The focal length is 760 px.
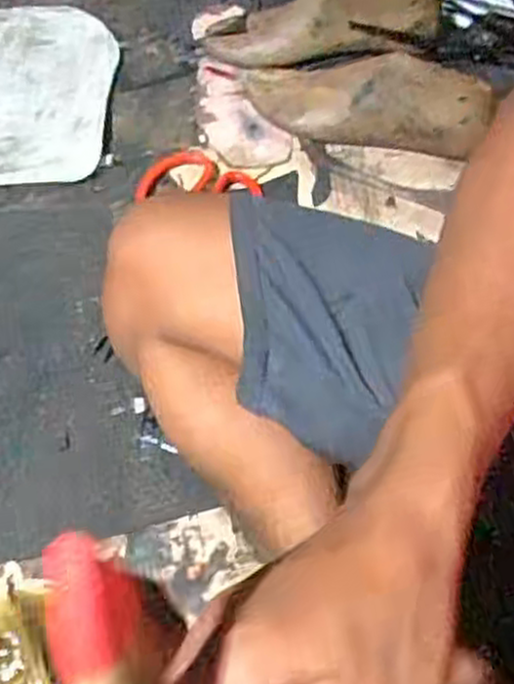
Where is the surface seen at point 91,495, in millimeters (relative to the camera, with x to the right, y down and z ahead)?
(-122, 111, 604)

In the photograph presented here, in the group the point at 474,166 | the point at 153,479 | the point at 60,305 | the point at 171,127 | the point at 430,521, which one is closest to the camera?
the point at 430,521

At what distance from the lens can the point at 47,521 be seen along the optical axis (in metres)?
0.599

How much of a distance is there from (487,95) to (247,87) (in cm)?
23.8

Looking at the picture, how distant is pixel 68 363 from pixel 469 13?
56.8 cm

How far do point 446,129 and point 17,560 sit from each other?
19.77 inches

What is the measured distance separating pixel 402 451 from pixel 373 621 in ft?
0.213

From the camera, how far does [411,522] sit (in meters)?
0.281

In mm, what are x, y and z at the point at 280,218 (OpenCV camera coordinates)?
(16, -83, 507)

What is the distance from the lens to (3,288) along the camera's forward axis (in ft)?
2.248

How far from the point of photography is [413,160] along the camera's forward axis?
70.8 cm

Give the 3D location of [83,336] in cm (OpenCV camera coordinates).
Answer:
(-14.3, -0.6, 65.7)

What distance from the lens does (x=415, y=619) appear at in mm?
265

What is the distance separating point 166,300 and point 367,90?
0.324 m

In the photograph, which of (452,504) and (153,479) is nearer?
(452,504)

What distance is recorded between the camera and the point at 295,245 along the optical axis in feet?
1.614

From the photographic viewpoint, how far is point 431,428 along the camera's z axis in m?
0.305

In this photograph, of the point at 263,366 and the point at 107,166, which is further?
the point at 107,166

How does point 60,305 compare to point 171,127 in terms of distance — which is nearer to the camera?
point 60,305

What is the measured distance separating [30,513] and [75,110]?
385 mm

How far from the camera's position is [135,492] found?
59.8cm

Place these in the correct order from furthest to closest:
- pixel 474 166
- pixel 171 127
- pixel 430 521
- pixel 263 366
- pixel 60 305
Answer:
pixel 171 127, pixel 60 305, pixel 263 366, pixel 474 166, pixel 430 521

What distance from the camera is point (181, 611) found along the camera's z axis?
1.859 feet
